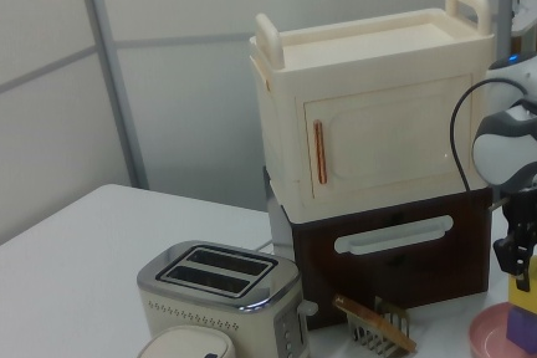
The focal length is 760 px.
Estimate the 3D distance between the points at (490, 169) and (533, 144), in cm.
7.8
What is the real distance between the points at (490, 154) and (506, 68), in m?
0.14
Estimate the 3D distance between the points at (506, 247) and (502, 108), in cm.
20.6
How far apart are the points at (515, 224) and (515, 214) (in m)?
0.02
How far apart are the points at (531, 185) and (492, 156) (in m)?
0.16
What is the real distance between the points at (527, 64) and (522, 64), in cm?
0.6
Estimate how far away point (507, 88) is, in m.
1.00
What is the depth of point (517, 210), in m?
1.10
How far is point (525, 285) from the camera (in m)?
1.17
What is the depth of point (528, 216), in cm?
109.9
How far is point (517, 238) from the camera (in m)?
1.12
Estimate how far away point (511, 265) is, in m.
1.13
